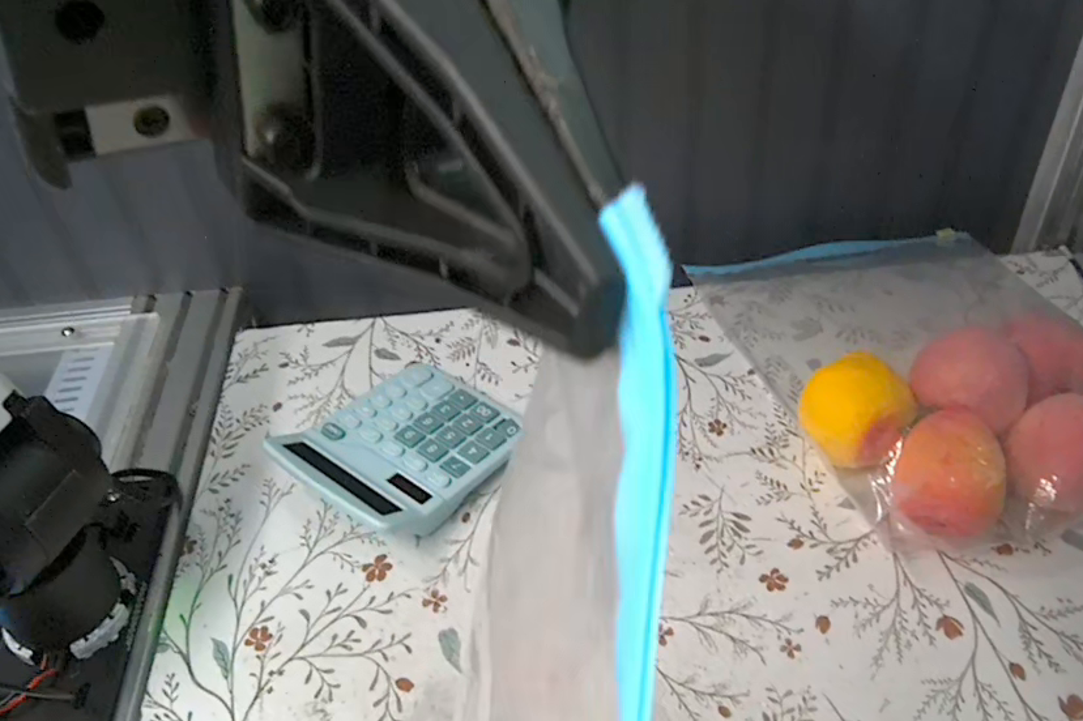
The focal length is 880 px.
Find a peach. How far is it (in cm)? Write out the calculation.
Pixel: (969, 372)
Opposite edges: (920, 352), (1025, 394)
Size in the image = √((1025 − 920)² + (394 − 352)²) = 113 px
Physical size ≈ 6.8 cm
Depth = focal length × physical size / size in the image = 880 × 6.8 / 113 = 53.0 cm
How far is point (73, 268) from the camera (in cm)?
72.5
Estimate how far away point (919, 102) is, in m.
0.719
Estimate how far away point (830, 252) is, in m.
0.771
